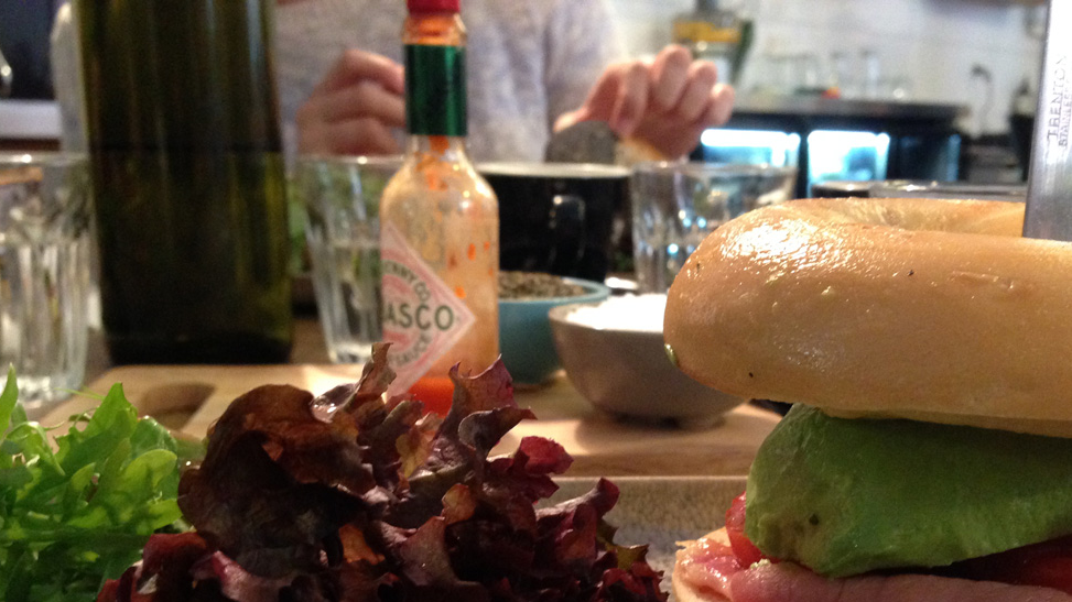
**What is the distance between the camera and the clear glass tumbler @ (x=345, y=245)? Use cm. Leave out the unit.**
56.3

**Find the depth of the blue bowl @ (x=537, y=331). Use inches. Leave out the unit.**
21.6

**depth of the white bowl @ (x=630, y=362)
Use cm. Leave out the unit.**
49.6

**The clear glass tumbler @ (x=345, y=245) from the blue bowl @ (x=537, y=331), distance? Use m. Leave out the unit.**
0.076

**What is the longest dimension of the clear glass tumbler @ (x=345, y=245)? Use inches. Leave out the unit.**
2.8

